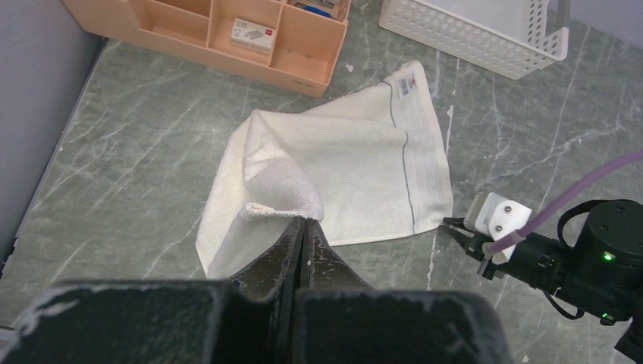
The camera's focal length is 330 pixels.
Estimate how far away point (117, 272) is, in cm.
37.8
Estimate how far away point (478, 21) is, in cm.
57.4
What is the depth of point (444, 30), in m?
0.50
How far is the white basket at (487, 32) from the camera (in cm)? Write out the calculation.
Real span ≈ 23.1 cm
Opposite edges: (414, 39), (567, 39)
Span in pixels = 567 - 414 = 153 px
Distance = focal length * real span / span in pixels = 330 * 23.1 / 153 = 49.8 cm
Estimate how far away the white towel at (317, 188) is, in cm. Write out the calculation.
Real span ≈ 18.4 cm
Opposite edges: (297, 114), (333, 245)
Span in pixels = sqrt((333 - 297)^2 + (245 - 114)^2) = 136 px
Distance = focal length * real span / span in pixels = 330 * 18.4 / 136 = 44.6 cm
